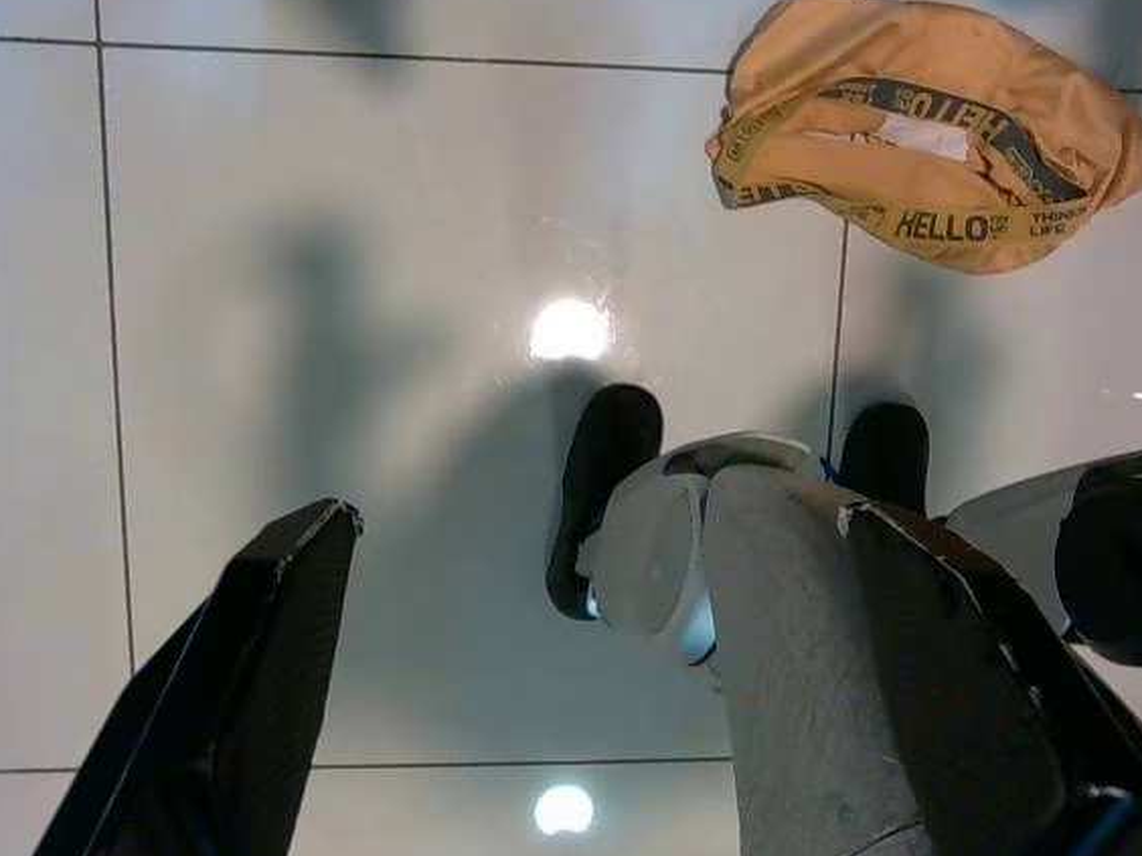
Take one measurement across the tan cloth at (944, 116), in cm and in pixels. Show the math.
Physical size ≈ 18.4 cm
Edge pixels: (908, 249), (973, 11)
Size in pixels = √((973 - 908)² + (249 - 11)²) = 247 px
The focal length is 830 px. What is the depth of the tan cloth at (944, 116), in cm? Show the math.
Distance from the camera = focal length · physical size / size in pixels = 830 · 18.4 / 247 = 61.8 cm
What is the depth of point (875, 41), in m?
0.619
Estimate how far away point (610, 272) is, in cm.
65.2
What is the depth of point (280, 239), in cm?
62.9
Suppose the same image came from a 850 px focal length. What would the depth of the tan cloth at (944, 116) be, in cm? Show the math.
Distance from the camera = focal length · physical size / size in pixels = 850 · 18.4 / 247 = 63.3 cm
